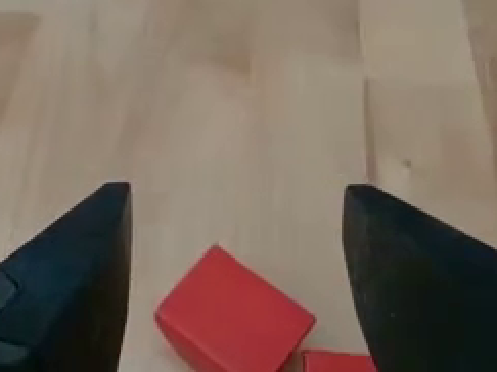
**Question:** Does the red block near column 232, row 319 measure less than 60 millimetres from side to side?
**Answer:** Yes

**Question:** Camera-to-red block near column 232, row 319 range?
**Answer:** 189 millimetres

